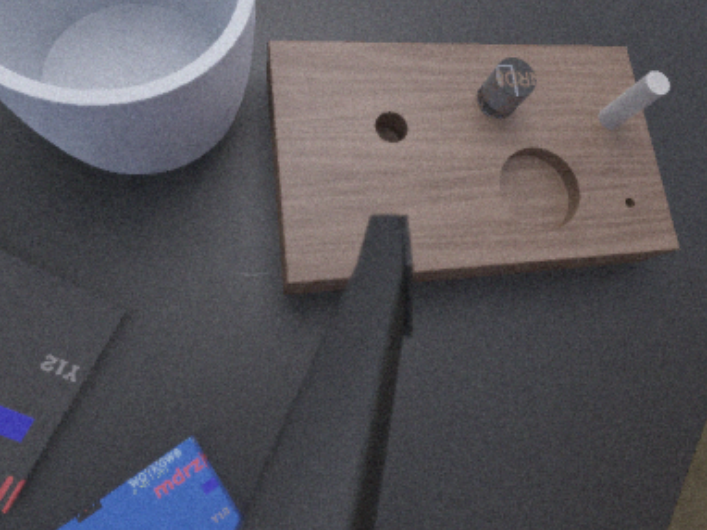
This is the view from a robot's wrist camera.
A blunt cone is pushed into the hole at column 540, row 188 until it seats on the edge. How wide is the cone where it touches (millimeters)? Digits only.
39
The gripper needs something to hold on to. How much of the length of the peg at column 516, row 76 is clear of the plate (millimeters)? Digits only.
21
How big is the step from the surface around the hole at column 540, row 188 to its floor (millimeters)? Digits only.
10
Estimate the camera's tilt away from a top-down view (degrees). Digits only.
15
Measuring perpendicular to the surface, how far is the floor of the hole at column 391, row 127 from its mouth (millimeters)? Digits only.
16
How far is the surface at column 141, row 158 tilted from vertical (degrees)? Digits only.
6
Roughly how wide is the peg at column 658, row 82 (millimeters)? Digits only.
11
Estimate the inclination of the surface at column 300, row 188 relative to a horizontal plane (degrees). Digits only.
0
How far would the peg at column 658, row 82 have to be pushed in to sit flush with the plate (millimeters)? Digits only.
35
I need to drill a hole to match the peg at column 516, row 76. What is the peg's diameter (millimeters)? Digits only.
18
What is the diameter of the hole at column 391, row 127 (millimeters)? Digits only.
15
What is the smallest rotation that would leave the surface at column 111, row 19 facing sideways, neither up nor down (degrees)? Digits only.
90
